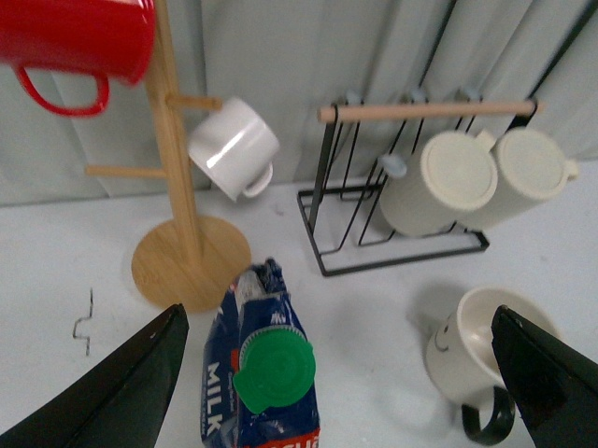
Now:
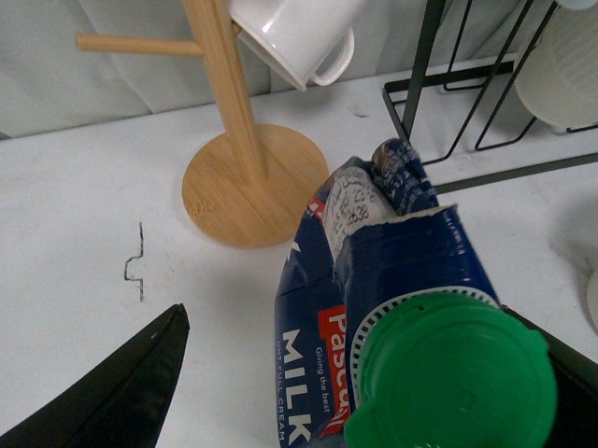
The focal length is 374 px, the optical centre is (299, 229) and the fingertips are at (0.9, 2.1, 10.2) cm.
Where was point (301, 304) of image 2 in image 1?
[221, 347]
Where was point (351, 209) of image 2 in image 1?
[245, 291]
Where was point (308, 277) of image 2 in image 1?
[227, 330]
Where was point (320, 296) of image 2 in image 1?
[233, 341]
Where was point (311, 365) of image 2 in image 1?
[225, 384]
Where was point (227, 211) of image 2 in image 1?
[168, 283]
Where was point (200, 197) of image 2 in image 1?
[146, 270]
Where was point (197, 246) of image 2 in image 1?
[140, 311]
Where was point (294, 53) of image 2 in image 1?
[229, 179]
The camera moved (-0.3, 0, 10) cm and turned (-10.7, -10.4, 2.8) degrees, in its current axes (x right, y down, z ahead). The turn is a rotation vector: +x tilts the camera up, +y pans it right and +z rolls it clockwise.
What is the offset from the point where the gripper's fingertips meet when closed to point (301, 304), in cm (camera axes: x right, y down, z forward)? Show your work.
Match in image 1: (221, 347)
Lens distortion: small
With the camera's turn undone = (221, 347) rotated by (10.7, 10.4, -2.8) degrees = (296, 274)
Shift in y = 274 - 304 = -30 px
Pixels from centre = 274 - 229 = 45 px
Depth = (focal length * move down - pixels from centre * move ahead) / shift = (374 * 0 - 45 * 10) / (-30) = (0 - 450) / (-30) = -450 / (-30) = 15.0 cm
Right of the camera = (x - centre x) * depth / focal length = (301 - 299) * 15.0 / 374 = 0.1 cm
Down from the camera = (y - centre y) * depth / focal length = (304 - 229) * 15.0 / 374 = 3.0 cm
Offset = (right, down, depth) - fingertips = (0.1, 3.0, 15.0) - (0.9, 2.1, 10.2) = (-0.8, 0.9, 4.8) cm
Between the fingers? no
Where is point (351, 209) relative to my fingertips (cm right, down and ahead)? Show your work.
Match in image 1: (245, 291)
Lens distortion: small
With the camera's turn undone = (245, 291) rotated by (10.7, 10.4, -2.8) degrees = (315, 221)
Shift in x = 315 - 351 = -36 px
Pixels from centre = 315 - 299 = 16 px
Depth = (focal length * move right - pixels from centre * move ahead) / shift = (374 * (-0.3) - 16 * 10) / (-36) = (-112.2 - 160) / (-36) = -272.2 / (-36) = 7.6 cm
Right of the camera = (x - centre x) * depth / focal length = (351 - 299) * 7.6 / 374 = 1.1 cm
Down from the camera = (y - centre y) * depth / focal length = (209 - 229) * 7.6 / 374 = -0.4 cm
Offset = (right, down, depth) - fingertips = (1.1, -0.4, 7.6) - (0.9, 2.1, 10.2) = (0.2, -2.5, -2.6) cm
Between the fingers? no
